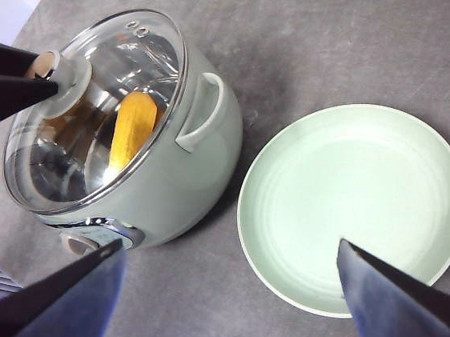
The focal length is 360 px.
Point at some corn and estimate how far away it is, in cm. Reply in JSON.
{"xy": [138, 109], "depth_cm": 42.3}
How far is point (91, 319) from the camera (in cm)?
8.8
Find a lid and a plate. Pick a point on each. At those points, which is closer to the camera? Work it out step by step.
Lid: pixel (75, 143), depth ≈ 44.7 cm
Plate: pixel (363, 174), depth ≈ 34.6 cm
Comparison: 34.6 < 44.7
Closer: plate
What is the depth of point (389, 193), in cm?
32.8
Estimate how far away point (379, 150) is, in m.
0.35
